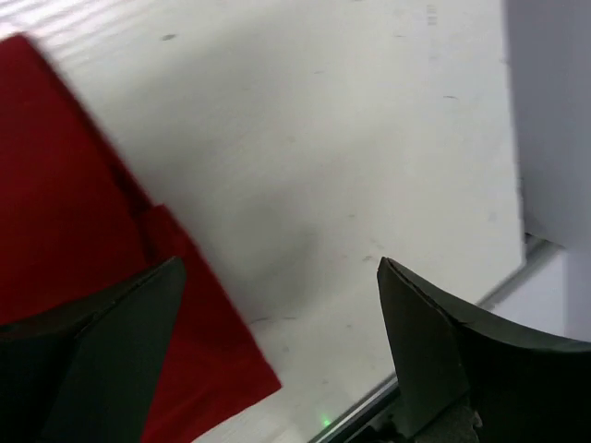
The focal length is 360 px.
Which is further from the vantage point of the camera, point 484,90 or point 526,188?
point 526,188

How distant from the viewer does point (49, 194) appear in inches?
5.81

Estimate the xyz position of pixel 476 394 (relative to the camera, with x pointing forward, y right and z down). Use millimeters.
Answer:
(71, 36, 33)

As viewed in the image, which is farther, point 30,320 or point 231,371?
point 231,371

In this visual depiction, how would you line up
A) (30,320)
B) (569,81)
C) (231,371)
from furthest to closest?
(569,81) > (231,371) > (30,320)

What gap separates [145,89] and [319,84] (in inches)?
3.36

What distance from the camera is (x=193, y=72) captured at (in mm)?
159

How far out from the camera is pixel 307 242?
0.730 ft

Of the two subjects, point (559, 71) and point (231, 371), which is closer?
point (231, 371)

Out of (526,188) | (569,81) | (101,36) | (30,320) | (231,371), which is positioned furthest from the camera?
(526,188)

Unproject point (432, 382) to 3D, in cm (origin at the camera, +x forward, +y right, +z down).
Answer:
(9.3, 3.5, 4.0)

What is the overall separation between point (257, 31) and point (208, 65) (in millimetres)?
28

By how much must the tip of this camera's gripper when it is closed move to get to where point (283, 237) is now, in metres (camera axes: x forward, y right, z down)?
(0.064, -0.001, -0.010)

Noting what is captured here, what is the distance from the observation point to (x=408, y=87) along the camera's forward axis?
215 mm

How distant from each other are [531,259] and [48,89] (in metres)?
0.404

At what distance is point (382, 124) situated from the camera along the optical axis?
21.6cm

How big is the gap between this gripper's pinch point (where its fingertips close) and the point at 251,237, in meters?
0.058

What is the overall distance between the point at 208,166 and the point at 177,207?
25 mm

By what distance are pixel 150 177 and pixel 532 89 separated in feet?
0.917

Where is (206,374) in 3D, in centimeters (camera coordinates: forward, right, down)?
(21.7, -5.4, 8.9)

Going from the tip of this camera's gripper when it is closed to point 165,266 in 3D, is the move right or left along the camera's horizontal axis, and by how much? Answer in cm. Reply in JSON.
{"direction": "left", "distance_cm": 4.1}

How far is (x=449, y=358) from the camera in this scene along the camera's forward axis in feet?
0.273

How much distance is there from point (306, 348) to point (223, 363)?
0.062 metres

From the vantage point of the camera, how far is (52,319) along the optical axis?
82mm

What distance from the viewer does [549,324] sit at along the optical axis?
0.416m

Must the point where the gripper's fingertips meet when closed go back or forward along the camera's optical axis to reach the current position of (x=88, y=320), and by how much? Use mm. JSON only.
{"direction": "back", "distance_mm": 67}

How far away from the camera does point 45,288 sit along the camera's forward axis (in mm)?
162
